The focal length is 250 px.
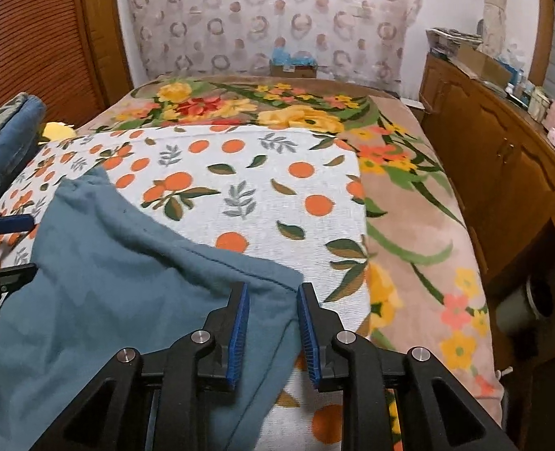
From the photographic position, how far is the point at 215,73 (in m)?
1.513

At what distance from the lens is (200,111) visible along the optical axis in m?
0.788

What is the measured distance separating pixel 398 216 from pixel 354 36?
1.367 meters

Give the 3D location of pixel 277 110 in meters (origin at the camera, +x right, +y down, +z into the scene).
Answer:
(0.003, -0.385, 0.793)

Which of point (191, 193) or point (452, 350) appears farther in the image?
point (452, 350)

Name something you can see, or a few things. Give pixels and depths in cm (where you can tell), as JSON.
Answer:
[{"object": "patterned curtain", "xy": [267, 12], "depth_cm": 116.8}, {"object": "cluttered wooden cabinet", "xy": [497, 161]}, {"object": "pants", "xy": [113, 275], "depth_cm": 11.8}, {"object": "floral blanket", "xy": [396, 194], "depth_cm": 51.6}]

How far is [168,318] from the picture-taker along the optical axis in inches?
4.29

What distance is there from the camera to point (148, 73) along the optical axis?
4.995 feet

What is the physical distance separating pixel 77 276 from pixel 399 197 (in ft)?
1.832

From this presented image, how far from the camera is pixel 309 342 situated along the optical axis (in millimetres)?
79

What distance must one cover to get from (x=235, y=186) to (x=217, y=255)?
5.9cm

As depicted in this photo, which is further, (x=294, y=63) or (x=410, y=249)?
(x=294, y=63)

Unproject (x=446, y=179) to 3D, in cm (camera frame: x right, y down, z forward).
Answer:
(46.0, -12.8, 57.8)

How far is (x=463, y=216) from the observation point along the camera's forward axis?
955mm

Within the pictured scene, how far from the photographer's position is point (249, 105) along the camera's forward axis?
0.818m

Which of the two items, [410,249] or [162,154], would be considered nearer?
[162,154]

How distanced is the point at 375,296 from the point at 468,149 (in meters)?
1.039

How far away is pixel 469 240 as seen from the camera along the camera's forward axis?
0.448 metres
